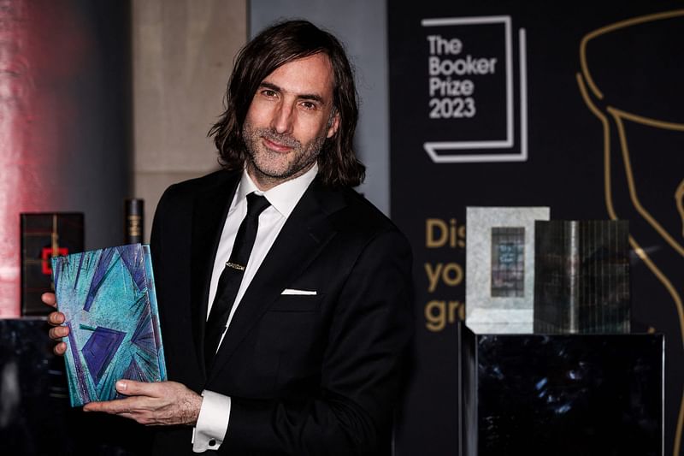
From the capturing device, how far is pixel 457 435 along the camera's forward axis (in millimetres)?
3900

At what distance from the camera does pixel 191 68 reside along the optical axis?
411 cm

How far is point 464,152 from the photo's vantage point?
3.87 m

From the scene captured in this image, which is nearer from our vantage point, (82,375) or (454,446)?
(82,375)

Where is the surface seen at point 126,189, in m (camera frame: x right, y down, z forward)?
(-1.19, -0.21, 4.09)

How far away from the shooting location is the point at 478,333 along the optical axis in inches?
123

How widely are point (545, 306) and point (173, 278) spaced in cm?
186

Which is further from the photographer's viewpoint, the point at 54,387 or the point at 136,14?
the point at 136,14

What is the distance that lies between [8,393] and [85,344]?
71.8 inches

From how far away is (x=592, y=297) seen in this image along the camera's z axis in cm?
312

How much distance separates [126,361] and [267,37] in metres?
0.94

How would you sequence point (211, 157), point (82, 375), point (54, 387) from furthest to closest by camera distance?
point (211, 157) → point (54, 387) → point (82, 375)

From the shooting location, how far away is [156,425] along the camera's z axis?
1.79 metres

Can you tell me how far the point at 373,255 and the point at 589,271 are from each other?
60.6 inches

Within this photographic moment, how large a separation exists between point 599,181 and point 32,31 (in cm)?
300

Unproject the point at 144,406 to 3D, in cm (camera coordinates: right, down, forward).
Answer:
(-44, 40, 165)

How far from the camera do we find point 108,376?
5.78 ft

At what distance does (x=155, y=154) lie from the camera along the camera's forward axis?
13.6ft

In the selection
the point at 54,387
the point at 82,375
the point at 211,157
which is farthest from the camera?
the point at 211,157

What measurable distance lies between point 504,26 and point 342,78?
1.97m

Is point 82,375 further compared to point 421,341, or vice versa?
point 421,341

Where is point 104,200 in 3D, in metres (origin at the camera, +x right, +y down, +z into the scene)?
(-1.27, -0.15, 3.97)

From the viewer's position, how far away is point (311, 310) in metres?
1.89
